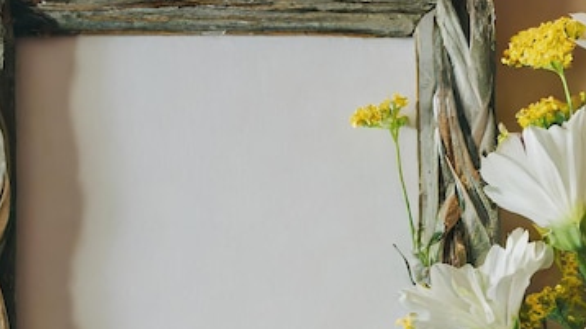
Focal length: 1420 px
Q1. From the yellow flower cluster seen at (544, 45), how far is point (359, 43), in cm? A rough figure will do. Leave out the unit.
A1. 7

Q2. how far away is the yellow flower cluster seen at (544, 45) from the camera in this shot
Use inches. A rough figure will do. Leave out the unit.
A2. 17

